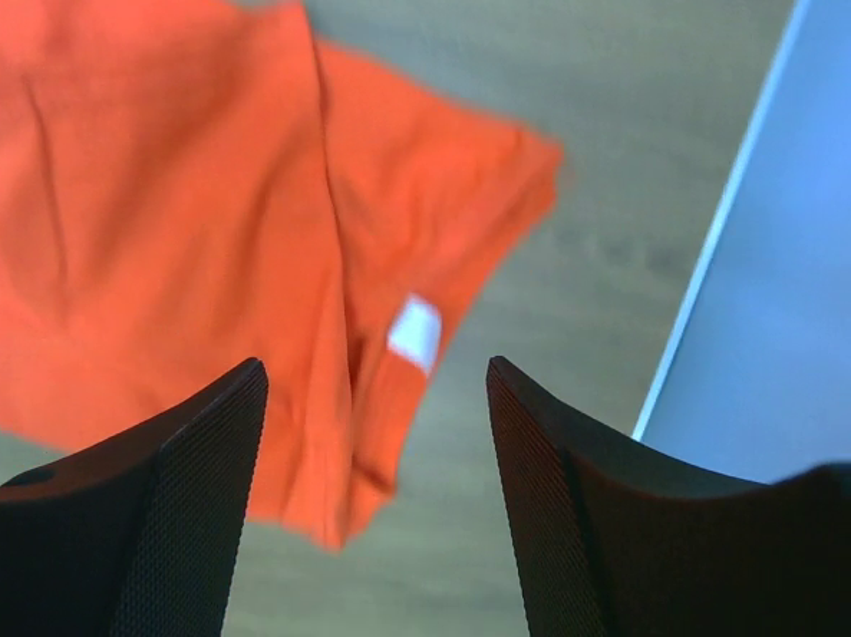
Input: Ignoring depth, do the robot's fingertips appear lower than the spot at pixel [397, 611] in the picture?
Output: no
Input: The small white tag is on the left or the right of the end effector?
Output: right
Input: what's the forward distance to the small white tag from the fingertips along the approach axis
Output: about 8.1cm
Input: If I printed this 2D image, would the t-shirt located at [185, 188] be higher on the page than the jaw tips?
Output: yes
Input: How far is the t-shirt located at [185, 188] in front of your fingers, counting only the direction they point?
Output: about 11.5cm
